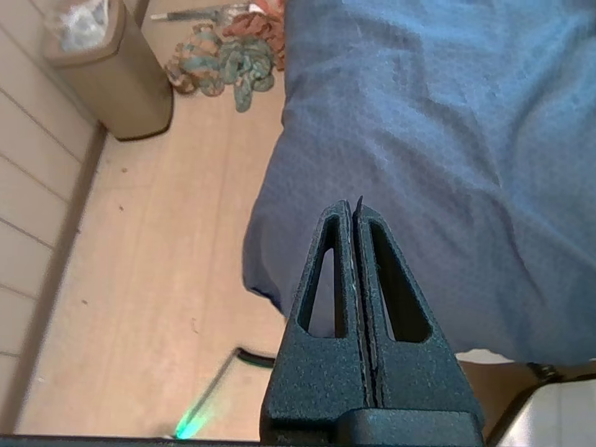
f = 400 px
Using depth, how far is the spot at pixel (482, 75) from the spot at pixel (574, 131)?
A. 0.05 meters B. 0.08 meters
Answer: B. 0.08 meters
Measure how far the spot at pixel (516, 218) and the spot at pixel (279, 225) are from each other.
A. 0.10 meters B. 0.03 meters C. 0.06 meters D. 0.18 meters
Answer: D. 0.18 meters
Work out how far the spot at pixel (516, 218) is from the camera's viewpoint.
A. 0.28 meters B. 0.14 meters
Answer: A. 0.28 meters
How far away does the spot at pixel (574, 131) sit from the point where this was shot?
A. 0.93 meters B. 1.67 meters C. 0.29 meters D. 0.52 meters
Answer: C. 0.29 meters
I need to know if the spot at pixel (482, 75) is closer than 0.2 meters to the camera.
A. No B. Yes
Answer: A. No
